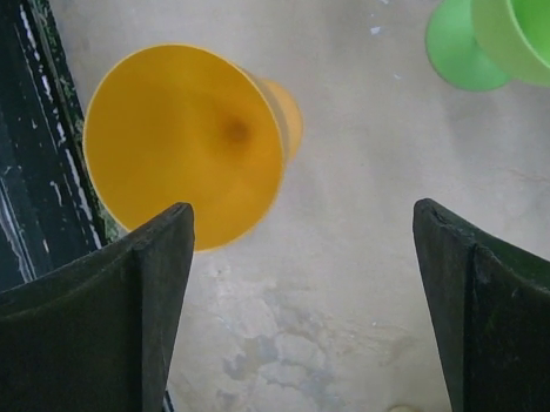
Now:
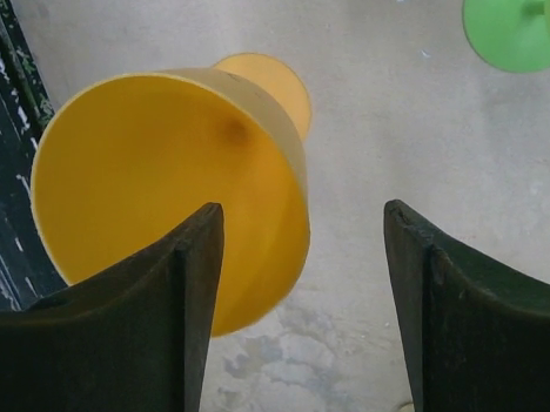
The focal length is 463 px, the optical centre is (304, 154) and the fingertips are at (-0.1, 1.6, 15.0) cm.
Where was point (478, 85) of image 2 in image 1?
[443, 102]
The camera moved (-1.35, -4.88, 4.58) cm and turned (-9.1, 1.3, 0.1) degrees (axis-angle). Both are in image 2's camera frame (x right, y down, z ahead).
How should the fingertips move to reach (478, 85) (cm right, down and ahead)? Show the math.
Same point in image 1: (443, 102)
Lens distortion: small
Without the rotation = (443, 102) rotated by (9.1, -1.3, -0.1) degrees = (436, 26)
Shift in y = 26 − 85 = -59 px
Pixels from centre = 26 − 154 = -128 px
Depth = (focal length × move down − pixels from centre × move ahead) ÷ shift = (463 × (-4.88) − (-128) × 4.58) ÷ (-59) = (-2259.44 − (-586.24)) ÷ (-59) = -1673.2 ÷ (-59) = 28.4 cm
Right of the camera ≈ 10.8 cm
Down from the camera ≈ -4.3 cm
Offset = (right, down, depth) − fingertips = (10.8, -4.3, 28.4) − (-0.1, 1.6, 15.0) = (10.9, -5.9, 13.4) cm
Between the fingers? no
